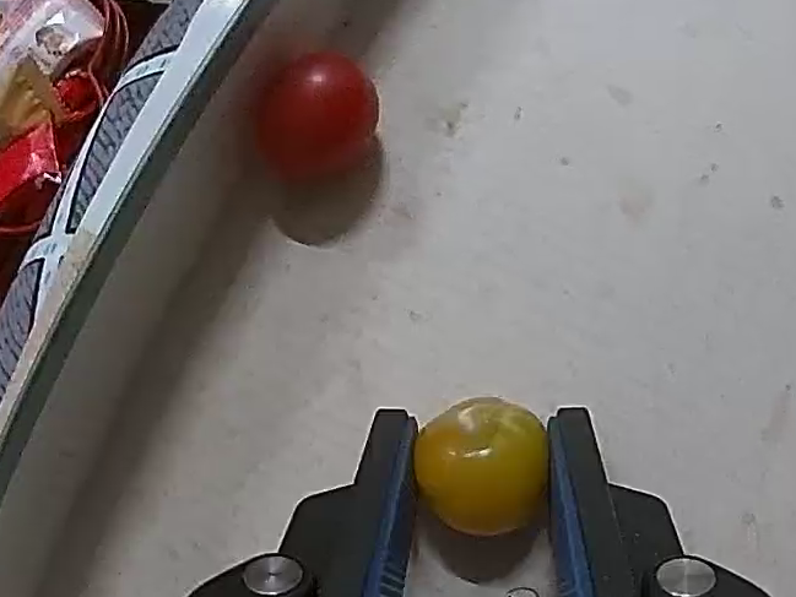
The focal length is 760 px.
The yellow tomato at x=481, y=454 is the target; the vertical direction the red fruit at x=318, y=112 needs to travel in the image is down.
The yellow tomato at x=481, y=454 lies, in relation to the red fruit at x=318, y=112, on the right side of it in the image.
Horizontal move in the image needed to bring the tray at x=678, y=39 to the red fruit at x=318, y=112: left.
Toward the yellow tomato at x=481, y=454, the tray at x=678, y=39 must move in the image in this vertical direction: down.
